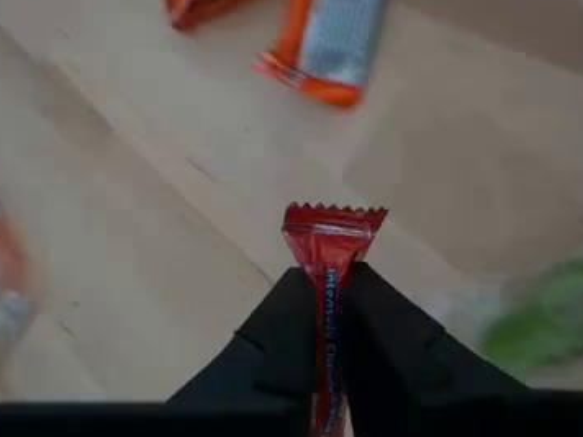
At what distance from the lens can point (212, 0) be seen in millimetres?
220

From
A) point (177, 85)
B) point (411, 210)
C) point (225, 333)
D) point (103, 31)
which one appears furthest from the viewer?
point (103, 31)

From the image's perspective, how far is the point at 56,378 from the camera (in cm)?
24.8

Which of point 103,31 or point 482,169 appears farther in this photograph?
point 103,31

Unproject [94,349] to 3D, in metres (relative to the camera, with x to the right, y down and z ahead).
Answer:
(-0.090, 0.059, 0.240)

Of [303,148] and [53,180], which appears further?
[53,180]

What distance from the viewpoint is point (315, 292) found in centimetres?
9.2

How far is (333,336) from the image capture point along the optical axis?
0.095 metres

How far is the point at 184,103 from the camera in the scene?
23.2 centimetres

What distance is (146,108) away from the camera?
24.0 cm

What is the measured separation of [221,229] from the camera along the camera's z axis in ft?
0.716

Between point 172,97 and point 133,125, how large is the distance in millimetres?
24

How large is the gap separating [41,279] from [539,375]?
8.60 inches

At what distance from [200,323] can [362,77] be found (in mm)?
117

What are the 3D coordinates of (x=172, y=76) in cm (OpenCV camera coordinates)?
(-5.4, -6.5, 23.6)

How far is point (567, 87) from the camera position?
0.561ft

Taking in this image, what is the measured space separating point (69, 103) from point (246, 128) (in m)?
0.105

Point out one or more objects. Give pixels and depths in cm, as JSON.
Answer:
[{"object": "small red wrapped candy", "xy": [329, 246], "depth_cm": 10.8}]
